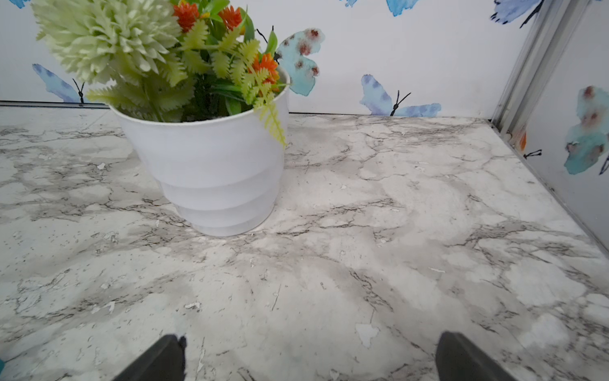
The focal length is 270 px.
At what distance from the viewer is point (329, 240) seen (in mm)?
245

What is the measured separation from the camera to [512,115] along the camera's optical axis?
42.7cm

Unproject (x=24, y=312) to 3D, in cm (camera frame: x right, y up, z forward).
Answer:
(-20.2, -8.2, 19.3)

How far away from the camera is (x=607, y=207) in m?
0.30

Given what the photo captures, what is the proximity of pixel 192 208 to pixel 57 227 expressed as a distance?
0.15m

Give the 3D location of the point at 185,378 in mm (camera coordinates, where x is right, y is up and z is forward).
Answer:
(-73, -107, 165)

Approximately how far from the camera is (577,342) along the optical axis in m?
0.18

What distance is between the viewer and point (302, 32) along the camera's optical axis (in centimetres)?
39.4

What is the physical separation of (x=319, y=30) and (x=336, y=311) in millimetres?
350

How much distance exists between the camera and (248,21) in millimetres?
188

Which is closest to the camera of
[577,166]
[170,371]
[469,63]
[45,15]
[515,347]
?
[170,371]

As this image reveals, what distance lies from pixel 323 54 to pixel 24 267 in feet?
1.32

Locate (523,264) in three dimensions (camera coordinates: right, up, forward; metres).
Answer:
(0.184, -0.058, 0.230)

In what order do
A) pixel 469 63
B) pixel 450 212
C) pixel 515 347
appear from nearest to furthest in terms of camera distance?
1. pixel 515 347
2. pixel 450 212
3. pixel 469 63

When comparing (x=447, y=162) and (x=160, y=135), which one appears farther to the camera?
(x=447, y=162)

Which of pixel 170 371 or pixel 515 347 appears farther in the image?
pixel 515 347

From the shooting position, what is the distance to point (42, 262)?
223 millimetres

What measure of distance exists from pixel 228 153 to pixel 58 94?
0.51 metres

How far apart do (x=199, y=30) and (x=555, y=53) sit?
18.07 inches

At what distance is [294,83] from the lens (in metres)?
0.43

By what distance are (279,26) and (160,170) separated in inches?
11.55

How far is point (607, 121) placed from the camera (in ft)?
1.03

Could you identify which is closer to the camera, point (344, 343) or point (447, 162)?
point (344, 343)
